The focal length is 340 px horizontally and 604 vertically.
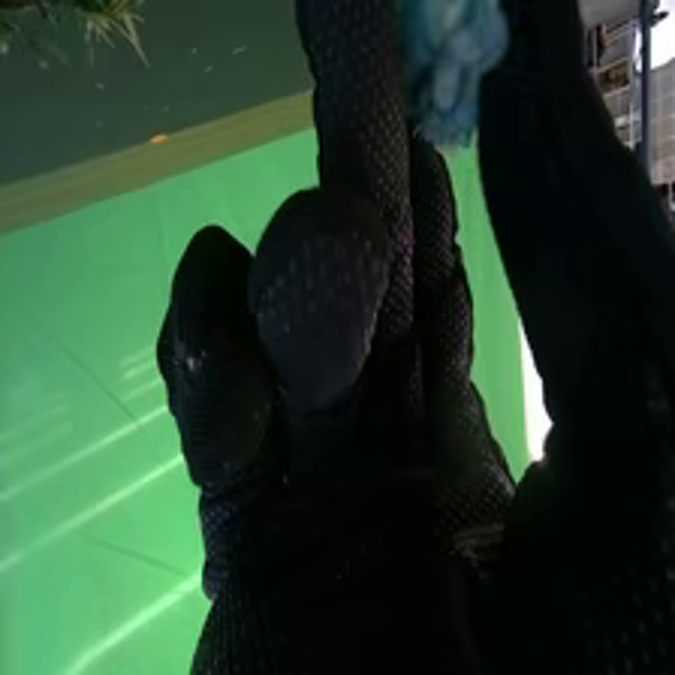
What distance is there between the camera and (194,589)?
74.8cm

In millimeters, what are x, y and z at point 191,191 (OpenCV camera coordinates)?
(-308, -166, 698)

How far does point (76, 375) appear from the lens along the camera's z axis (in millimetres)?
658

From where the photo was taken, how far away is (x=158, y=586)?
2.361 feet

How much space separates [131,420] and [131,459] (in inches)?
1.80

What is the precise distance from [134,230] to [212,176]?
0.16 meters

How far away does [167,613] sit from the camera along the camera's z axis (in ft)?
2.39

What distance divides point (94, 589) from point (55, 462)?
16.1cm

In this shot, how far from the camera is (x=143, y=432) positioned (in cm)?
69.4

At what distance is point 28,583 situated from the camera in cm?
63.8

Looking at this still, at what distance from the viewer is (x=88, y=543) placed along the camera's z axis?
0.67 meters

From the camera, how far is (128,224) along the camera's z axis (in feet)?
2.17

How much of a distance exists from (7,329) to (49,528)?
222mm

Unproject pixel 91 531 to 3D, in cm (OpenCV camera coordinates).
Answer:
(-49.5, 22.1, 67.0)

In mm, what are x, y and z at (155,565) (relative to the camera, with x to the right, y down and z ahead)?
(-393, 274, 715)

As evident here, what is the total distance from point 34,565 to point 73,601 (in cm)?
7.7

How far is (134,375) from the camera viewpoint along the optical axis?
0.69 metres

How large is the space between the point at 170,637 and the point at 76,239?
0.50m
